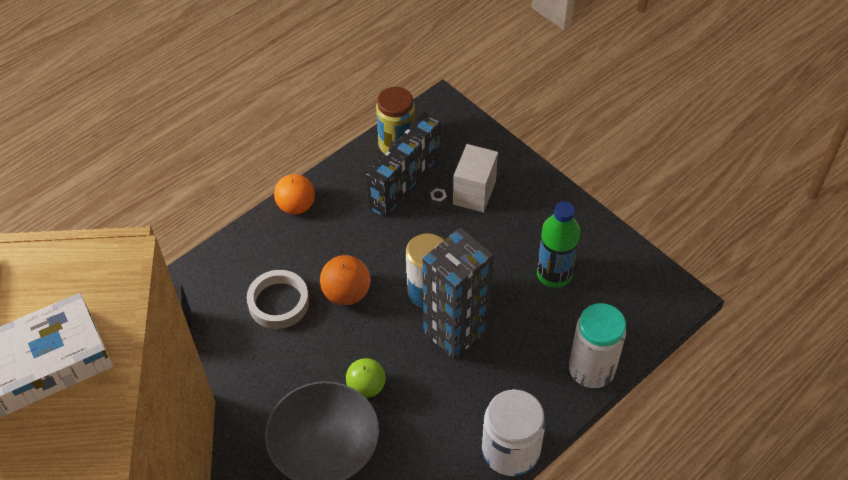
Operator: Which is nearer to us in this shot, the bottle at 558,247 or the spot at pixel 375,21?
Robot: The bottle at 558,247.
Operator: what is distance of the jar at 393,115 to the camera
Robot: 1.86 m.
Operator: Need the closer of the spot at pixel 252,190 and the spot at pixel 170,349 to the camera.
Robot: The spot at pixel 170,349.
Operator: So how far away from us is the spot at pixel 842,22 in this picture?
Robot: 3.44 m.
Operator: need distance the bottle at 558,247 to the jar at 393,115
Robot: 0.38 m.
